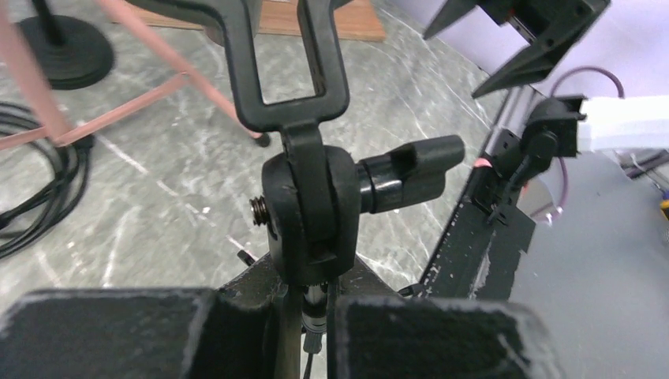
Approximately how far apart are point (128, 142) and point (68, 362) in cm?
42.2

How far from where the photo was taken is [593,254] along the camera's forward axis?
55.3cm

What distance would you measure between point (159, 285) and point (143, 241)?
0.162 feet

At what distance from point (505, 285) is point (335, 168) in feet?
1.56

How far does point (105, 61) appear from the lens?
414 millimetres

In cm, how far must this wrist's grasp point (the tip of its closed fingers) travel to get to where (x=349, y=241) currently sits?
6.9

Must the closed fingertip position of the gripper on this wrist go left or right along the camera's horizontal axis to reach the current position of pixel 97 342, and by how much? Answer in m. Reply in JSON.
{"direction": "left", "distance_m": 0.016}

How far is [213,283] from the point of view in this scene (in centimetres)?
35.0

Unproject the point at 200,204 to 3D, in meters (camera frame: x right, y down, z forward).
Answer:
(-0.150, 0.015, 0.383)

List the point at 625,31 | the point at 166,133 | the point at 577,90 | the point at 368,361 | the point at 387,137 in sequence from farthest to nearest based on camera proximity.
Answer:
1. the point at 577,90
2. the point at 625,31
3. the point at 387,137
4. the point at 166,133
5. the point at 368,361

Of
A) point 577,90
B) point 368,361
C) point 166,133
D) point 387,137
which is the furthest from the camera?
point 577,90

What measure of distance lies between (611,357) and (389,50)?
1.934 ft

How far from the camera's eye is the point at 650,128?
0.40m

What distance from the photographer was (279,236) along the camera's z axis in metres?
0.07

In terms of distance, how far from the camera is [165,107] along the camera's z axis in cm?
42.5

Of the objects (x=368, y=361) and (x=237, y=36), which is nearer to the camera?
(x=368, y=361)

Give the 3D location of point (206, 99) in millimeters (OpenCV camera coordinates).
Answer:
(-169, -123, 450)

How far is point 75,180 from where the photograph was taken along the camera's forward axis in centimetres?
35.0

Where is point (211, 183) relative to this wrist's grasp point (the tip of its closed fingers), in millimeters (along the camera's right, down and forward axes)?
(-137, -27, 249)

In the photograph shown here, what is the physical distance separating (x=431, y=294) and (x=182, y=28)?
50.6cm

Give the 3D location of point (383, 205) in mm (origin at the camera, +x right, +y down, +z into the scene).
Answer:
(13, 4, 87)

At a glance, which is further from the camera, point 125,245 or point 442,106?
point 442,106

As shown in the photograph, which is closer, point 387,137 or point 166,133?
point 166,133

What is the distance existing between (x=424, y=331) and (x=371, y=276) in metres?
0.06

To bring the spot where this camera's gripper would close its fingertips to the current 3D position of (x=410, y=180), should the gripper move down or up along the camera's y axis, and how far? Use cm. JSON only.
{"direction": "up", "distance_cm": 2.0}

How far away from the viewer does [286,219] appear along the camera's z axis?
7.2cm

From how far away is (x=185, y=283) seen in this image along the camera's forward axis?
0.34 m
